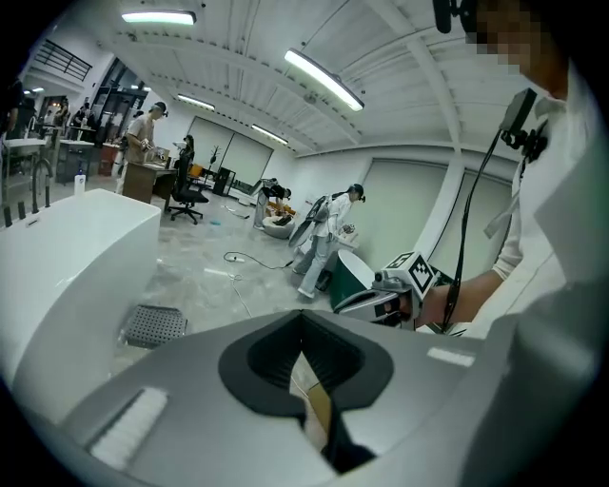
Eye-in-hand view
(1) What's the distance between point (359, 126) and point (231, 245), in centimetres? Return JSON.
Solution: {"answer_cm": 315.2}
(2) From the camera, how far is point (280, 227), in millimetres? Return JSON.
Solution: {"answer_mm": 3333}
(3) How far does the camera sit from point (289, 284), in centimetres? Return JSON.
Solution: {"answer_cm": 179.9}
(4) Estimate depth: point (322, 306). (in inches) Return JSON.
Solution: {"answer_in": 65.2}
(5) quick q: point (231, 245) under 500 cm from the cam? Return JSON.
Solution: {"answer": true}
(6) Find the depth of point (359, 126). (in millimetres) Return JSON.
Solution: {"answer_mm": 2219}
